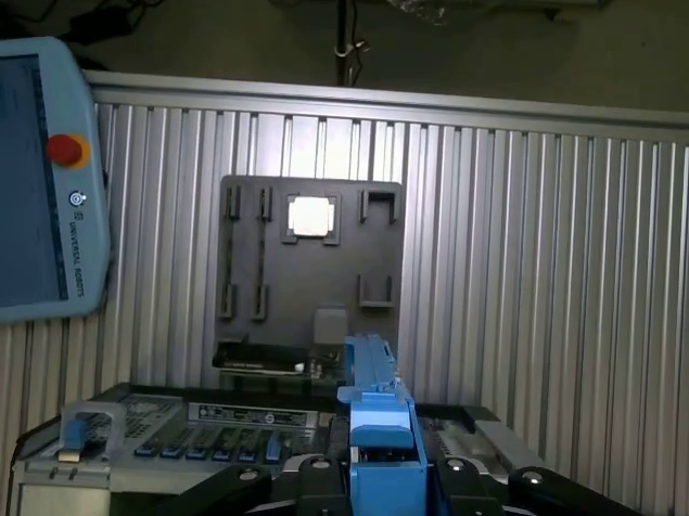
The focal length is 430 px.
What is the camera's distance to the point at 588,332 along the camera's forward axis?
495 mm

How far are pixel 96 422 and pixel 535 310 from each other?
1.506 ft

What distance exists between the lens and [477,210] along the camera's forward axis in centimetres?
49.6

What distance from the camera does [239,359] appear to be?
0.414m

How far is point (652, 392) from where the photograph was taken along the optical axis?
0.494 metres

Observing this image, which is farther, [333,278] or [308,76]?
[308,76]

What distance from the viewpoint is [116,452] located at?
33.3 centimetres

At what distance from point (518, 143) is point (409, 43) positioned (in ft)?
3.248

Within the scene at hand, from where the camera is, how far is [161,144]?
0.485 metres

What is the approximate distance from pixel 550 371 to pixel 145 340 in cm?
46.5

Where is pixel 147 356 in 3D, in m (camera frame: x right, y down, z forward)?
(-0.222, 0.111, 0.477)

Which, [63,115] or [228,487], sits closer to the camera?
[228,487]

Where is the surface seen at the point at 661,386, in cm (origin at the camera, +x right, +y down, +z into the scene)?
(37.3, 15.1, 49.5)

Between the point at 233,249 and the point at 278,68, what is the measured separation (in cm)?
103.8

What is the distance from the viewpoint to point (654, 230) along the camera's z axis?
50.4 cm

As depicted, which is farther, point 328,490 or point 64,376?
point 64,376

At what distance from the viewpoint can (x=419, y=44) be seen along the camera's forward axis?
4.384ft
